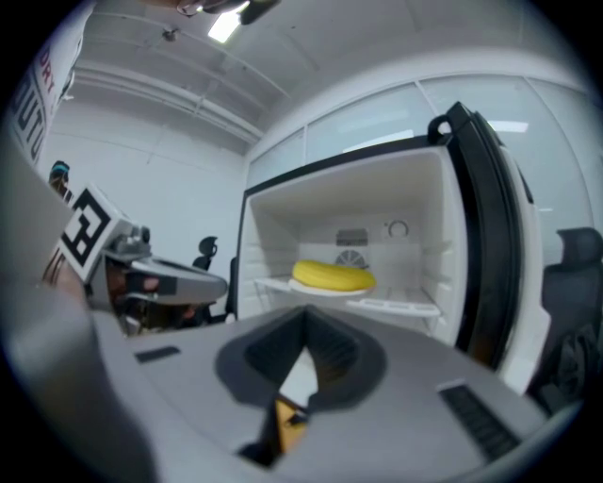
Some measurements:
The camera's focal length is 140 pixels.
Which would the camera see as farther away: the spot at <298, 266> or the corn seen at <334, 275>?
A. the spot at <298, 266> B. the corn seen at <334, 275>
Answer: A. the spot at <298, 266>
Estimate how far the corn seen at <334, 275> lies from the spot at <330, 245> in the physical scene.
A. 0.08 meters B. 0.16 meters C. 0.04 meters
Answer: B. 0.16 meters
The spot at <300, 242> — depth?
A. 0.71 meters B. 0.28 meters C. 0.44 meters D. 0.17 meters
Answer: C. 0.44 meters
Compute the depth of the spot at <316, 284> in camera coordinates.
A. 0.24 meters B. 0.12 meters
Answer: A. 0.24 meters
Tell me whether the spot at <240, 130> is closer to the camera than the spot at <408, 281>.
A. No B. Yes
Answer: A. No
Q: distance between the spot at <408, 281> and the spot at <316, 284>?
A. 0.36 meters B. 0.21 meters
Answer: B. 0.21 meters
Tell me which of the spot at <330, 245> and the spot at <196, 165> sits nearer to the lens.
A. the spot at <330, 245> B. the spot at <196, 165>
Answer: A. the spot at <330, 245>
